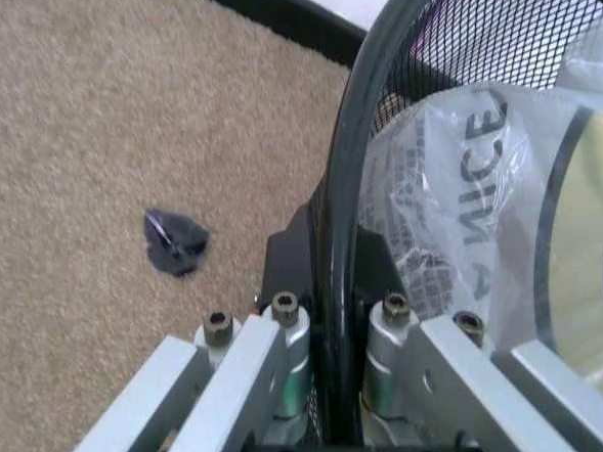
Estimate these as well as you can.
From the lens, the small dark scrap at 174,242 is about 33 cm away.
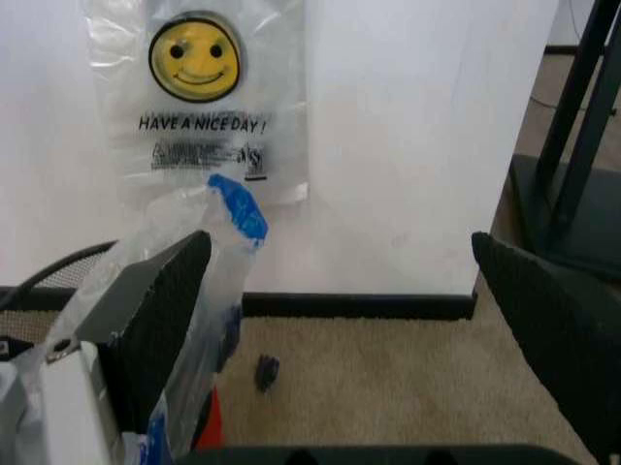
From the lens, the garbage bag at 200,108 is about 47 cm away.
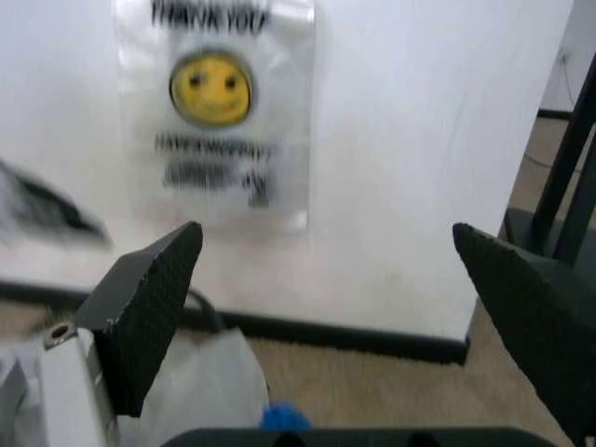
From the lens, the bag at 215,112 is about 48 cm away.
